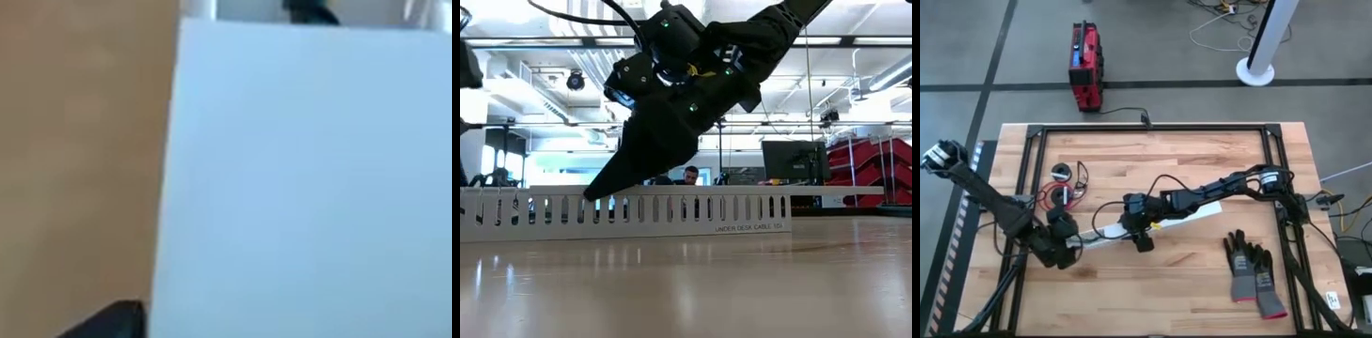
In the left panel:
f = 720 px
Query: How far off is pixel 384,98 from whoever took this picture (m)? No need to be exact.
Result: roughly 0.12 m
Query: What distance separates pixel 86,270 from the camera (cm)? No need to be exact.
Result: roughly 16 cm
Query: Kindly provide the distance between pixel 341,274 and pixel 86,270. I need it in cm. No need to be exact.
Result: roughly 7 cm
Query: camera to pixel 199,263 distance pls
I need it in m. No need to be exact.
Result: roughly 0.10 m
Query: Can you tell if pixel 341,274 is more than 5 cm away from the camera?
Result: yes
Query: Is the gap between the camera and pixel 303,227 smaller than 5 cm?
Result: no
